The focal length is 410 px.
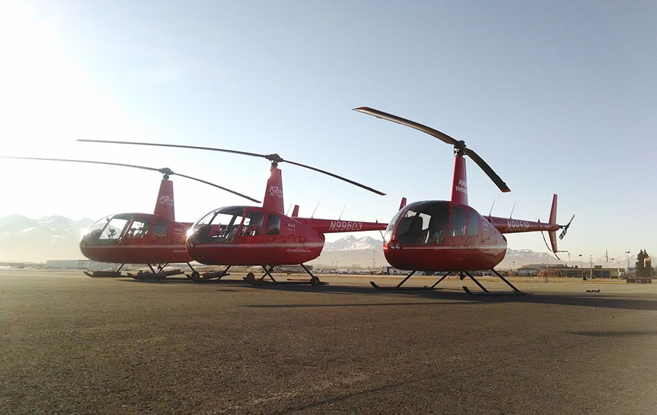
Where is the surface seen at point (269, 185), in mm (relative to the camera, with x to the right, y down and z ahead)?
(-3018, -1129, 21000)

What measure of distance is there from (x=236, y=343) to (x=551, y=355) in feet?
12.8

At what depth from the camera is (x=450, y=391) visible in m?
3.50

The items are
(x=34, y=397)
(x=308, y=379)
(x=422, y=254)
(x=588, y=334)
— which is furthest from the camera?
(x=422, y=254)

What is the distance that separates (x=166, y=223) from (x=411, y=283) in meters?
15.6

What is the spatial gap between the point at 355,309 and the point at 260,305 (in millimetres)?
2256

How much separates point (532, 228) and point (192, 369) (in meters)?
21.3

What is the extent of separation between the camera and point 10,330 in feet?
18.3

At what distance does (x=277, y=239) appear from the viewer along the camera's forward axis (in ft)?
64.8

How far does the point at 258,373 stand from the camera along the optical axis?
3.85 meters

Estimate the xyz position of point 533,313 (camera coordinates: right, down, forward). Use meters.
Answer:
(4.73, 2.46, 9.57)

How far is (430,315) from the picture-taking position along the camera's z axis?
337 inches

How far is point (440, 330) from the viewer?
6.67m

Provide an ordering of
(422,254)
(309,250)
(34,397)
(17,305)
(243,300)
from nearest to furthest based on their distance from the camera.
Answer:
(34,397), (17,305), (243,300), (422,254), (309,250)

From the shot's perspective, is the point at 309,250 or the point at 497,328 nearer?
the point at 497,328

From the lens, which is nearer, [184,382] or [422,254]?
[184,382]

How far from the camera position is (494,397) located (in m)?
3.36

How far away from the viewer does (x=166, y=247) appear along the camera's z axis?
24016 millimetres

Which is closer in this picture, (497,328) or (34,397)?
(34,397)

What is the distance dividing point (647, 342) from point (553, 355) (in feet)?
7.83

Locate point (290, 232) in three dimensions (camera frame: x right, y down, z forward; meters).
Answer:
(-1.84, 1.23, 20.30)

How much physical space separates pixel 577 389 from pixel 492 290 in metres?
19.4

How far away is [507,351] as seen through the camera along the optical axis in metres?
5.23
